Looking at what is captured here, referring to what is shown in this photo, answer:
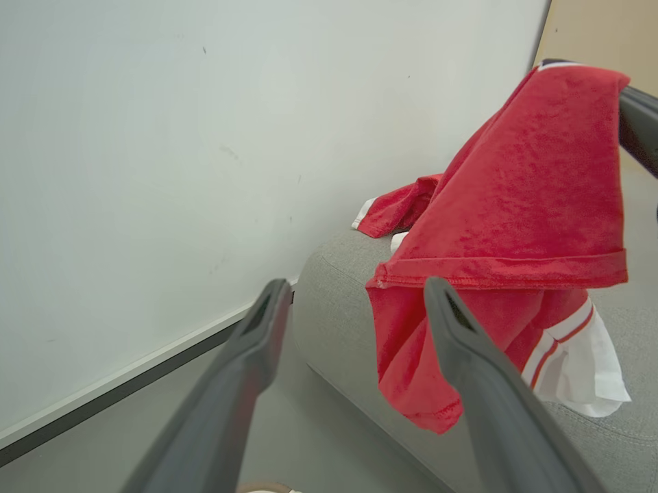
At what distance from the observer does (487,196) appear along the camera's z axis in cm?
18.7

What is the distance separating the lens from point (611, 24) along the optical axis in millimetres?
1163

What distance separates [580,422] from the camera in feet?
1.06

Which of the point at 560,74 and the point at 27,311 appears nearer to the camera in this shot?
the point at 560,74

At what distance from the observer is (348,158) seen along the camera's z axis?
2.840 ft

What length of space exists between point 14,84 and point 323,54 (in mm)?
500

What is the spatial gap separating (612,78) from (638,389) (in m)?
0.36

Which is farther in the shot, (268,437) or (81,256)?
(268,437)

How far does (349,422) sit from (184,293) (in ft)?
1.38

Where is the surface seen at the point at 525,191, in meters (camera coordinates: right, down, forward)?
(0.110, -0.031, 0.180)

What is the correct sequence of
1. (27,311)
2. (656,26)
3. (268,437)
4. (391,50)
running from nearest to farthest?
1. (27,311)
2. (268,437)
3. (391,50)
4. (656,26)

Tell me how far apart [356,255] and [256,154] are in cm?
30.4

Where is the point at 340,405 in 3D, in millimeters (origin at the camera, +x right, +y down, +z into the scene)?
(24, 328, 672)

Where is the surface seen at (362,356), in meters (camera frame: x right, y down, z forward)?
(0.051, 0.166, 0.494)

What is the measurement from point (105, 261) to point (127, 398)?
0.30 m

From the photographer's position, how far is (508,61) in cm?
126.1

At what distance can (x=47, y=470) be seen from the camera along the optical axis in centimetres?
55.2

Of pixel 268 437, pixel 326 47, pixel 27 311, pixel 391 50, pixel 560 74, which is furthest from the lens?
pixel 391 50

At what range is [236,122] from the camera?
626mm

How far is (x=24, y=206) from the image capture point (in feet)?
1.52

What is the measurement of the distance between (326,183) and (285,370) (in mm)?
458

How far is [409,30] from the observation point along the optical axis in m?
0.83

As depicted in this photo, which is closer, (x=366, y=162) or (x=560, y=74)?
(x=560, y=74)
